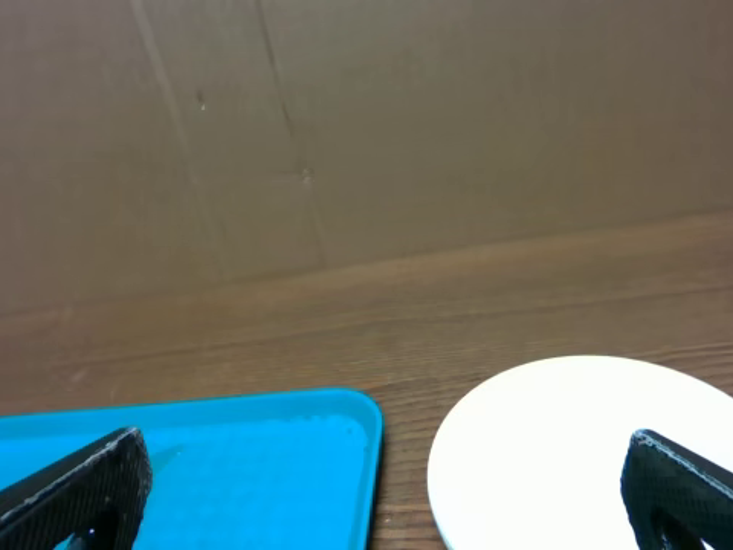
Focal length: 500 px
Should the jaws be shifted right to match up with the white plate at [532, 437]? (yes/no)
yes
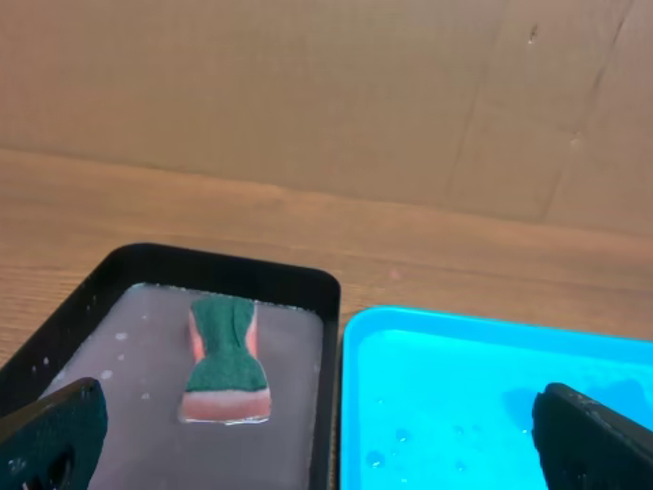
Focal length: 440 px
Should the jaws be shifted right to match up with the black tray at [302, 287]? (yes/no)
no
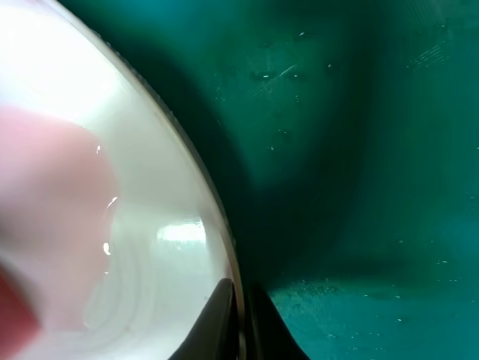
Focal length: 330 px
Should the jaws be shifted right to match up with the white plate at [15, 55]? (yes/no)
no
